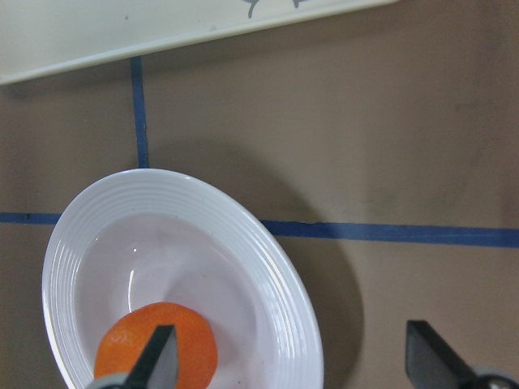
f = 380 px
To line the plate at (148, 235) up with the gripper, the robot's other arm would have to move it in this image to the right.
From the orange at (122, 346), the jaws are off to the right as seen in the photo.
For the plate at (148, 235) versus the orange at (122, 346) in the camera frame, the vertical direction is up.
